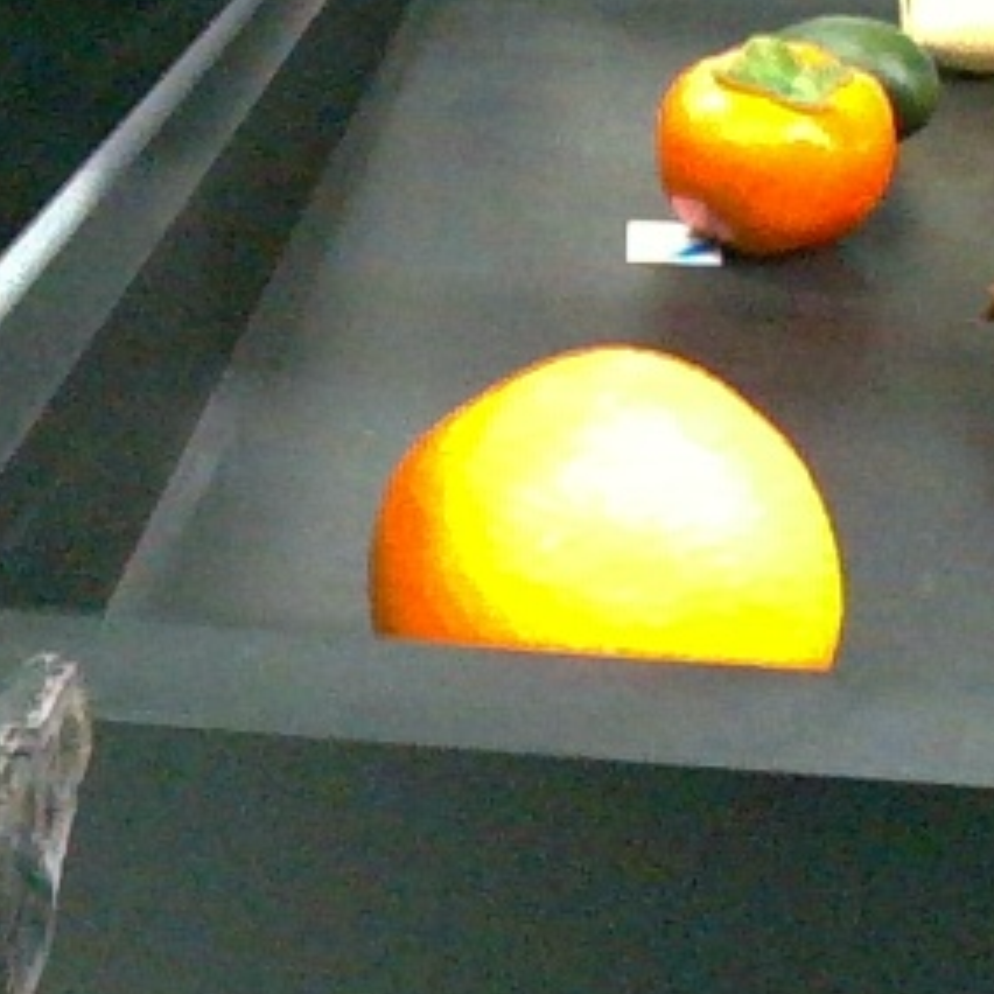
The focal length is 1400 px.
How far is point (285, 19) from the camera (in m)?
0.554
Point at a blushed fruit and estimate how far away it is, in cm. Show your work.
Position in the image: (603, 516)
Opposite edges: (391, 485), (831, 518)
Size in pixels = √((831 − 391)² + (518 − 485)²) = 441 px
Physical size ≈ 8.7 cm
Depth = focal length × physical size ÷ size in pixels = 1400 × 8.7 ÷ 441 = 27.6 cm
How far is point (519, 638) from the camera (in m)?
0.243
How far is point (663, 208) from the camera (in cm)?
57.7
